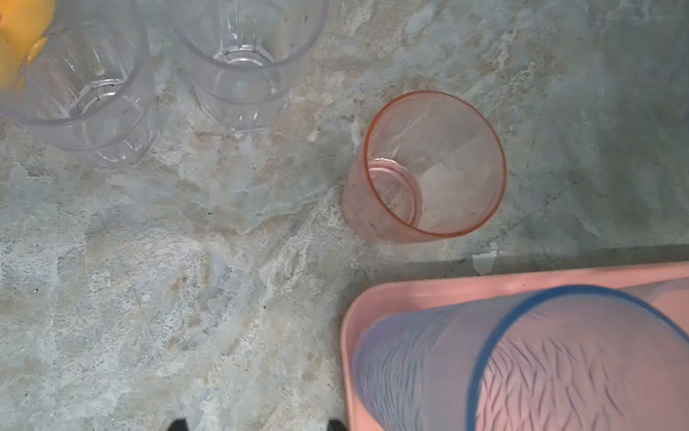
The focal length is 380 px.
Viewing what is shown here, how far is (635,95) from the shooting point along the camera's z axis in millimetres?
361

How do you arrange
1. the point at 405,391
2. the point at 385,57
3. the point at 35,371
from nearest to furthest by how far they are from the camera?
the point at 405,391
the point at 35,371
the point at 385,57

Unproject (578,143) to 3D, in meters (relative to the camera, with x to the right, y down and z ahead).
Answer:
(0.168, -0.050, 0.337)

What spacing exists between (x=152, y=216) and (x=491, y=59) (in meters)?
0.282

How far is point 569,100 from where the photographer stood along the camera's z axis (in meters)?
0.344

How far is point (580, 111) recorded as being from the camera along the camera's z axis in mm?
344

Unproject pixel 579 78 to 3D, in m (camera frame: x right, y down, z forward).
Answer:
(0.176, -0.100, 0.351)

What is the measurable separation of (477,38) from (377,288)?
0.687ft

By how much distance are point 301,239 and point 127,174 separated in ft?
0.416

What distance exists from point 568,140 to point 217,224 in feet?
0.883

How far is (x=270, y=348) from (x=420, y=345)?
0.114m

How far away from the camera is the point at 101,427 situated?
0.203 metres

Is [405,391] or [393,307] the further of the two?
[393,307]

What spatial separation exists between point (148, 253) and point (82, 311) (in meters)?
0.052

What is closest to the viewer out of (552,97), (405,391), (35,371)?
(405,391)

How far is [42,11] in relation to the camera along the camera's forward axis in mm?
185

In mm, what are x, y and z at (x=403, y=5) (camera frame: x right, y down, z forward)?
(43, -156, 326)

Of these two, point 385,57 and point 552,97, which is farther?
point 552,97

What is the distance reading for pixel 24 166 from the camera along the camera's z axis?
220mm

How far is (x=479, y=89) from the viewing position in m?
0.326

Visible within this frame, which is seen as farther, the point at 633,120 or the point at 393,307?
the point at 633,120

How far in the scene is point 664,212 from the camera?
1.120 ft

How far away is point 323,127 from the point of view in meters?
0.285
